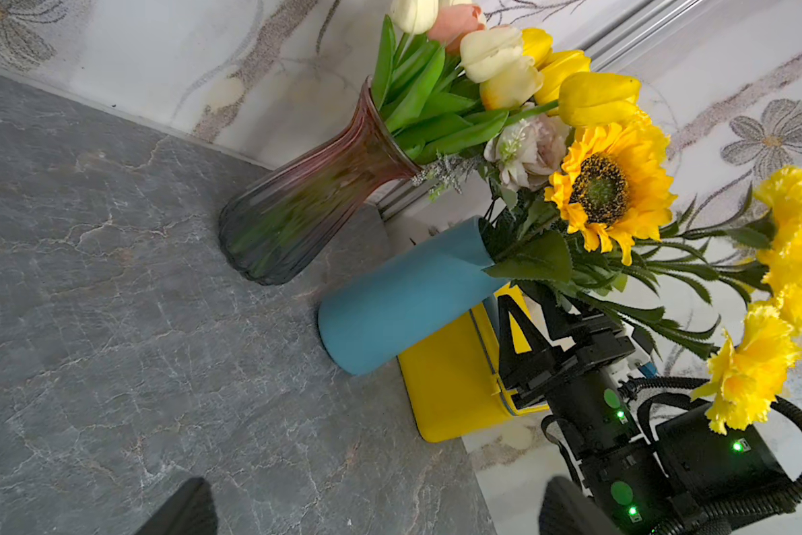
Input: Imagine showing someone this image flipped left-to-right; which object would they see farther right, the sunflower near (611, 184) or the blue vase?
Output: the blue vase
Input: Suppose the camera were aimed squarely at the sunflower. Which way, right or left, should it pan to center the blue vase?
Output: left
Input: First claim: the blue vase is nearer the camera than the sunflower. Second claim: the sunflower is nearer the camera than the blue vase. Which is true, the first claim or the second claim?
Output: the second claim
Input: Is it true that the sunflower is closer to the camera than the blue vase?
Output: yes
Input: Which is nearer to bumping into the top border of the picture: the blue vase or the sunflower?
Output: the sunflower
